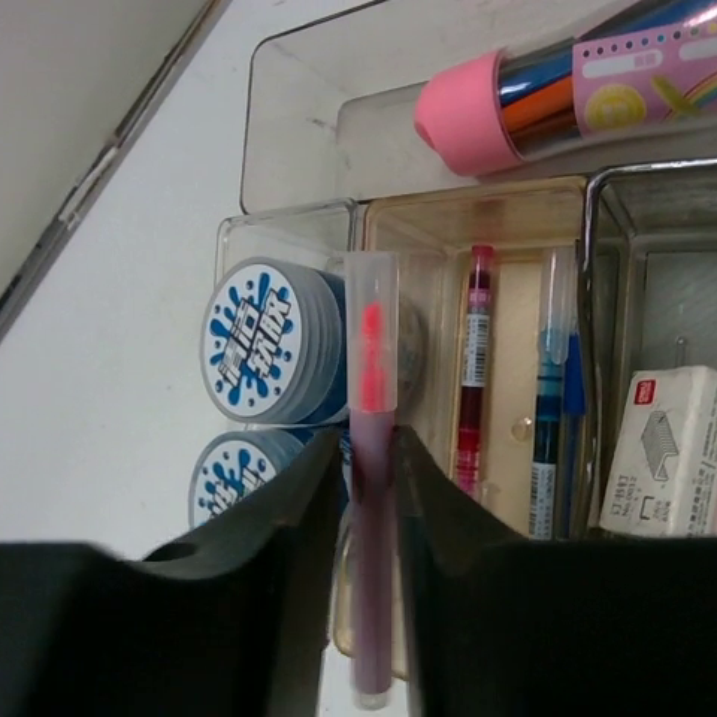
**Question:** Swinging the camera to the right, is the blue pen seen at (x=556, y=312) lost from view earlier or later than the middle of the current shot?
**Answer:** later

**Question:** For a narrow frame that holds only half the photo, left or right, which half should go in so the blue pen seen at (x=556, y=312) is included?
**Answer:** right

